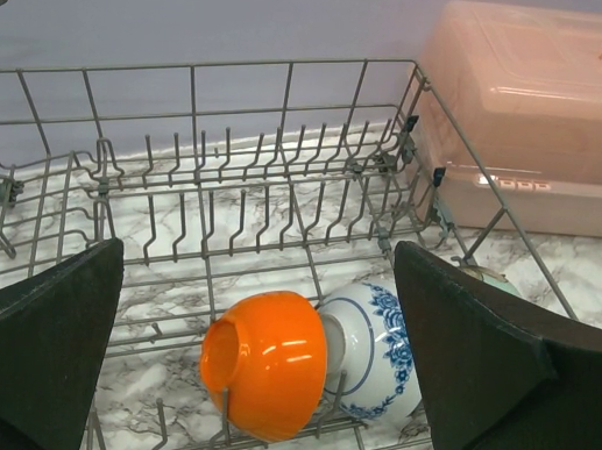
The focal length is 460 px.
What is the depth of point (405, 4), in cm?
54.7
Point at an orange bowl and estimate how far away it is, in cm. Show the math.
Pixel: (266, 348)
Endpoints: (263, 293), (263, 440)
Size in the image = 440 - 293 = 147 px
Actual size ≈ 10.6 cm
Distance from the camera = focal length · actual size / size in the image = 460 · 10.6 / 147 = 33.2 cm
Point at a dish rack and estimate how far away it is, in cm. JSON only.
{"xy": [217, 205], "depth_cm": 57.4}
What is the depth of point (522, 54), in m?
0.468
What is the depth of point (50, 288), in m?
0.103
